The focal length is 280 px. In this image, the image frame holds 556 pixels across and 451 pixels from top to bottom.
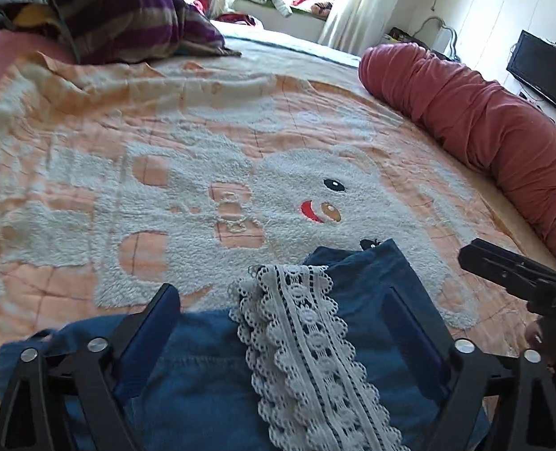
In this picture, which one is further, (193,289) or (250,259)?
(250,259)

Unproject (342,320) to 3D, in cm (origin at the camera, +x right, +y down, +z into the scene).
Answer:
(4.9, 7.3, 19.7)

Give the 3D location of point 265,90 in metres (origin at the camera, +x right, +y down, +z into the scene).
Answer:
(-0.028, -0.287, 0.534)

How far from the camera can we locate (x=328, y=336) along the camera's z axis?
0.602 ft

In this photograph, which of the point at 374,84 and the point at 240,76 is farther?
the point at 374,84

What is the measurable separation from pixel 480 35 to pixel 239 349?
3.28 m

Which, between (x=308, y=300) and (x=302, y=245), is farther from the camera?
(x=302, y=245)

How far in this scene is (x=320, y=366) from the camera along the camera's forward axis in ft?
0.54

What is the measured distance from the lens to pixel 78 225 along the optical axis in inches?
8.30

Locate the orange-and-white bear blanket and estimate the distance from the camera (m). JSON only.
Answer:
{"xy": [105, 189], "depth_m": 0.251}

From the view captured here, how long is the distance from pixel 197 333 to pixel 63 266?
0.14 m

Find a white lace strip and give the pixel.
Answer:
(311,349)

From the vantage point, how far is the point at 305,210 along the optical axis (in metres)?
0.32

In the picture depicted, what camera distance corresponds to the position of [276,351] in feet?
0.54

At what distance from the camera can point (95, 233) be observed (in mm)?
214

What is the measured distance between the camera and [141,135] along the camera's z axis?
334 mm

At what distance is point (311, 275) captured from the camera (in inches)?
8.35

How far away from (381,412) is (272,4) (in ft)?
9.85

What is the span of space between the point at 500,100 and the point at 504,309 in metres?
0.62
